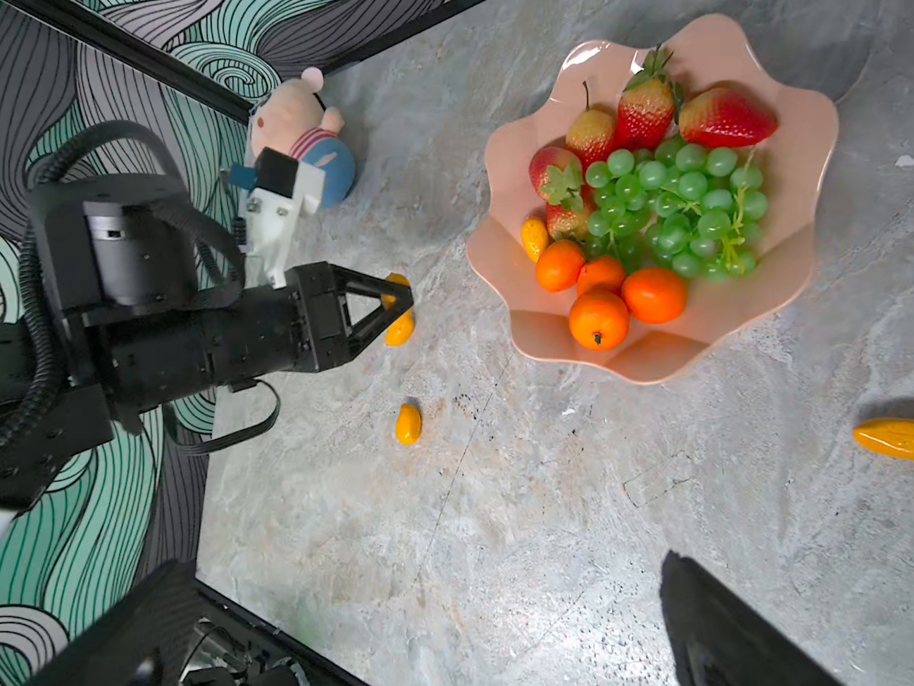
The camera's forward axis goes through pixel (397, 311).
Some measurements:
Operator: What is the vector from the point where the gripper's fingertips close together to the tangerine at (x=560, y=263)? Camera axes: x right, y down, z forward. Unit: centimetres.
Robot: [11.0, -8.8, 28.2]
